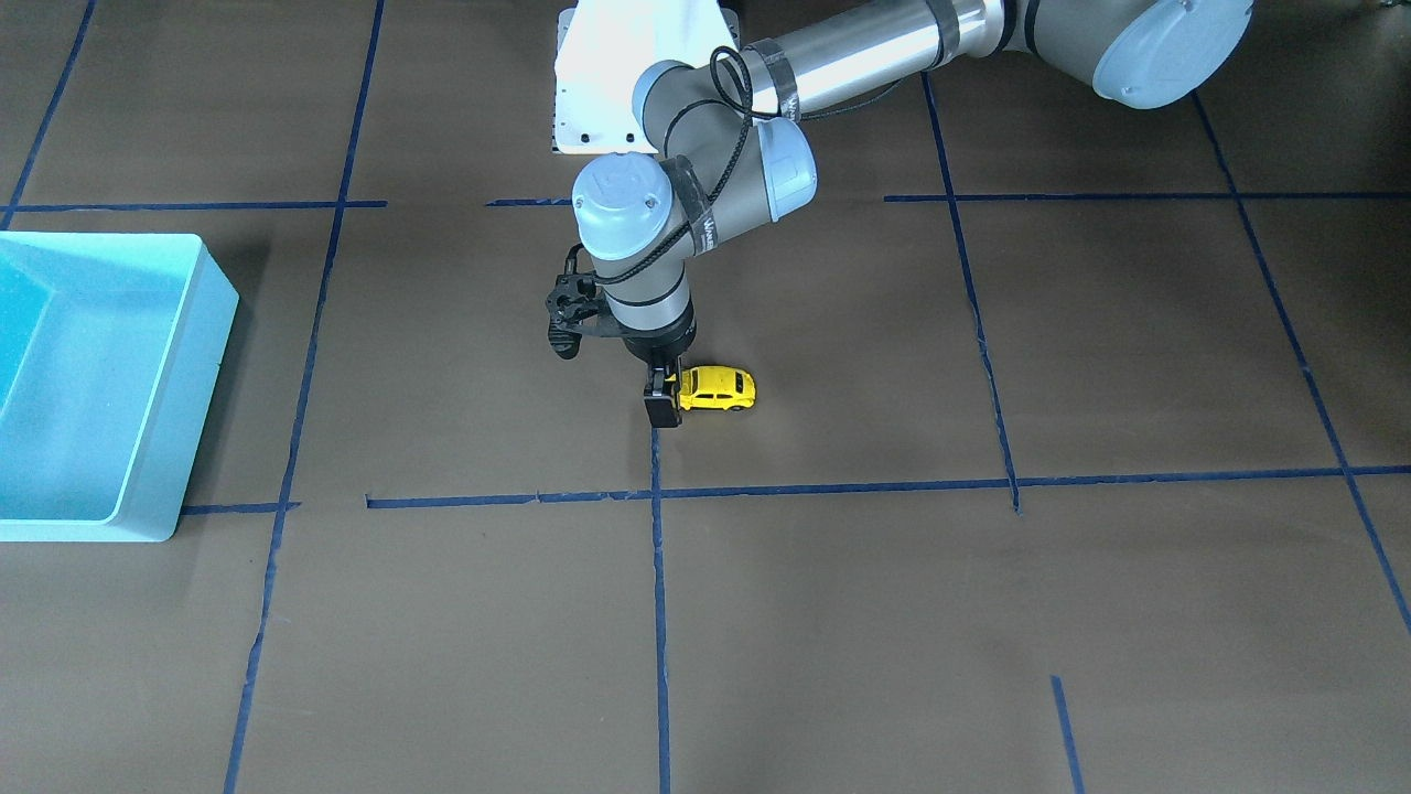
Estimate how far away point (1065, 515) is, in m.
0.846
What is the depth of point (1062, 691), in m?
0.764
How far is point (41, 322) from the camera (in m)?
0.878
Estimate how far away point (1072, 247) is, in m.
0.998
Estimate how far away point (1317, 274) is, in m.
1.006
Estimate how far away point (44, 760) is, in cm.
70.2
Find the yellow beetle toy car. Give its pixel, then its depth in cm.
(703, 387), 85.2 cm
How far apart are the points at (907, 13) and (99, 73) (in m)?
1.071
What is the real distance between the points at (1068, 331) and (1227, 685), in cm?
41.8
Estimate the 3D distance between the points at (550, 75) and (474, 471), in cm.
58.3
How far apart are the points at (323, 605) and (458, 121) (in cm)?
64.6
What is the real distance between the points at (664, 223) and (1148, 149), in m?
0.844
